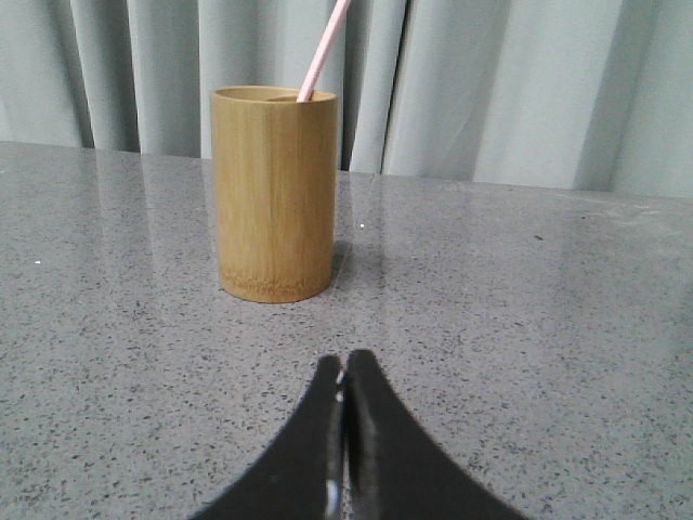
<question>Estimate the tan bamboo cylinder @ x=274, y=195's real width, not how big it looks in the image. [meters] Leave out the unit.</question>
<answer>0.074</answer>
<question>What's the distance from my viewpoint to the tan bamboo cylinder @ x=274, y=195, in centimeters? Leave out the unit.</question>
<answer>31.8</answer>
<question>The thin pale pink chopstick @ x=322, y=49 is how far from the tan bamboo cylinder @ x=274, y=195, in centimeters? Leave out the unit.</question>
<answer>11.4</answer>
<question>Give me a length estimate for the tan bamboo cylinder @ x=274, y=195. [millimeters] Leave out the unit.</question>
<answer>148</answer>
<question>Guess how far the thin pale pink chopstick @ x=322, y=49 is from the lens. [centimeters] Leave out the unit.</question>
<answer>35.9</answer>
